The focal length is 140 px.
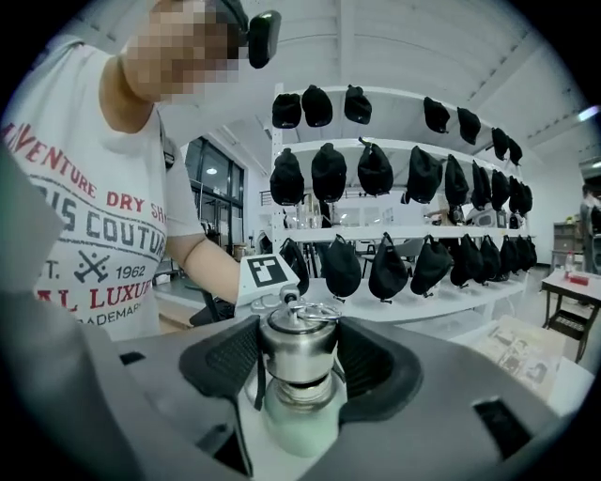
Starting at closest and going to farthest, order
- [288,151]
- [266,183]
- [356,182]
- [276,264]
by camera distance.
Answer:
[276,264], [288,151], [356,182], [266,183]

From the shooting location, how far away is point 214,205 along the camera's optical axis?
4.395 meters

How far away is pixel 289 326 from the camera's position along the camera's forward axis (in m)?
0.091

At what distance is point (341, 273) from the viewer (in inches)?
19.39

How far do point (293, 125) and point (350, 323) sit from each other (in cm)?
83.7

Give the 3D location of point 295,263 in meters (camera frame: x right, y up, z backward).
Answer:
(-0.022, -0.072, -0.576)

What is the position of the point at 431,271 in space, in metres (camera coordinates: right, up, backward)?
(0.512, -0.102, -0.436)

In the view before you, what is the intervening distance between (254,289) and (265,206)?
712.8cm

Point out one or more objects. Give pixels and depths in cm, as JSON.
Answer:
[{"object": "lid", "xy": [299, 342], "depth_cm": 8.4}]

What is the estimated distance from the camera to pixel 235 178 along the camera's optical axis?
5502 millimetres

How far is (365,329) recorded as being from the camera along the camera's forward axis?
8.0 centimetres

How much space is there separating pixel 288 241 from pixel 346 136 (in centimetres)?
104.5

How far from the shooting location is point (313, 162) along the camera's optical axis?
53.4 cm

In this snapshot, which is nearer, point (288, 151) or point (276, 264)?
point (276, 264)

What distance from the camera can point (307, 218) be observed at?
0.617 metres

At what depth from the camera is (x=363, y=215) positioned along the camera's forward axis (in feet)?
16.624

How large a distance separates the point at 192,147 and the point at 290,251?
17.208 feet

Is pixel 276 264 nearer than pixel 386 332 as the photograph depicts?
No
